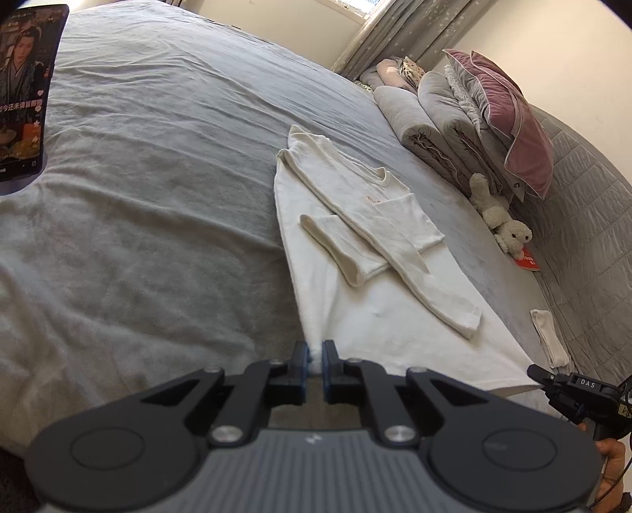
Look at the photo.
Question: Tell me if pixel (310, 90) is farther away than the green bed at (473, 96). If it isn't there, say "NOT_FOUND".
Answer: NOT_FOUND

Question: Give me the depth of the cream long-sleeved shirt at (355, 245). If it isn't there, say "NOT_FOUND".
Answer: Around 33 centimetres.

Question: So how far away from us is pixel (246, 180) in this picture?
Answer: Around 33 centimetres.

Question: If I'm looking through this camera, how far away is pixel (485, 182)?
Answer: Around 87 centimetres.

Question: So how far is pixel (542, 201) from the grey bed at (157, 178)? If it isn't there, say "NOT_FOUND".
Answer: Around 140 centimetres.

Question: Where in the image do you see a folded white cloth, and how far from the camera (in centimetres)? If it isn't there, say "NOT_FOUND".
Answer: (549, 339), 61 centimetres

